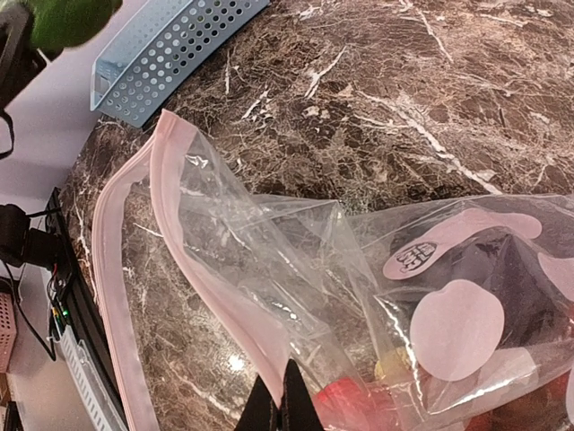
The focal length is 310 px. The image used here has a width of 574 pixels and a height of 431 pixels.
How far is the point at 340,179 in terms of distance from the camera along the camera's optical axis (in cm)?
22.8

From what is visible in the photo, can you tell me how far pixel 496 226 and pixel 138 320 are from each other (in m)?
0.34

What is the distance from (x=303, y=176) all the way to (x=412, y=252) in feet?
0.35

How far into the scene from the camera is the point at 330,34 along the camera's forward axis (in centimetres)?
28.2

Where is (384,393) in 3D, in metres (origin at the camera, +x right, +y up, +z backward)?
(0.064, -0.109, -0.159)

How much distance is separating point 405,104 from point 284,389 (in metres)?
0.22

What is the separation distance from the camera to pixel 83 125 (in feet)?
1.84

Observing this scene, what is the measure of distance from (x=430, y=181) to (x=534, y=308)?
0.11 metres

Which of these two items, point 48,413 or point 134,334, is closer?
point 134,334

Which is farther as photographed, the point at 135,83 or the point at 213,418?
the point at 135,83

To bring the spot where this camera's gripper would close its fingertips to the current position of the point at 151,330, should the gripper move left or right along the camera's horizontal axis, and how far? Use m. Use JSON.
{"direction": "left", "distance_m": 0.131}

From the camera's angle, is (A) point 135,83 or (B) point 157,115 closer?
(A) point 135,83

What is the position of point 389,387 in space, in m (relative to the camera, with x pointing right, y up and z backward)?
(0.068, -0.104, -0.159)

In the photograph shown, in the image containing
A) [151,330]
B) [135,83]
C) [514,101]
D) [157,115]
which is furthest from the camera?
[157,115]

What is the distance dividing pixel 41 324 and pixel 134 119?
1.399 feet

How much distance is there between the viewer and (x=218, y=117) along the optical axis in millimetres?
327

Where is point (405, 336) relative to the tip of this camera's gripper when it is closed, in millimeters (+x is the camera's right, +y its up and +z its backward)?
(77, -21, -72)

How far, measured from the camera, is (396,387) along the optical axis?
0.16 m

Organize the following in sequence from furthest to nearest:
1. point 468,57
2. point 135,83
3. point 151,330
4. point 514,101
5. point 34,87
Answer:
point 34,87 → point 135,83 → point 151,330 → point 468,57 → point 514,101

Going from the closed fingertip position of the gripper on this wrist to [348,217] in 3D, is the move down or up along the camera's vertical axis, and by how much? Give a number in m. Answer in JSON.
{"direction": "up", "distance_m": 0.051}

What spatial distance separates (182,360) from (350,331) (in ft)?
0.52

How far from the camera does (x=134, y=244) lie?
1.103 feet

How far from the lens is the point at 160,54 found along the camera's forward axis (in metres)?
0.34

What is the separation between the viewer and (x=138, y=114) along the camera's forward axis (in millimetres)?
394

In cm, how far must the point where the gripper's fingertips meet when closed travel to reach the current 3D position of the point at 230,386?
15.7

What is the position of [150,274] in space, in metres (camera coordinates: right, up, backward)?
(-0.138, -0.062, -0.306)

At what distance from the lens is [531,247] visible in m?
0.15
